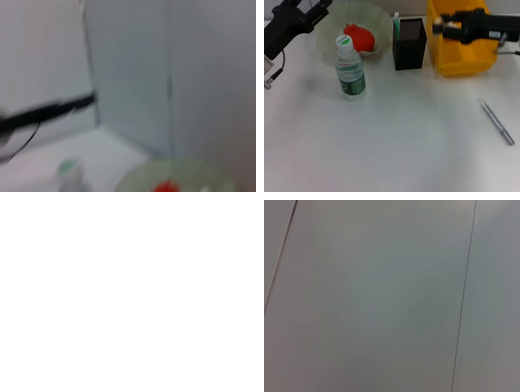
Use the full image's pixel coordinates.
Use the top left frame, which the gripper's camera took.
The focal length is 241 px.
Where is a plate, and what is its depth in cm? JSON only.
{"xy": [192, 176], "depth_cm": 52.2}
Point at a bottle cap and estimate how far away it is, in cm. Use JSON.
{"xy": [67, 165], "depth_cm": 31.3}
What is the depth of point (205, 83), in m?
0.48
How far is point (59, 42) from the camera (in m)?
0.82
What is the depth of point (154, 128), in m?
0.65
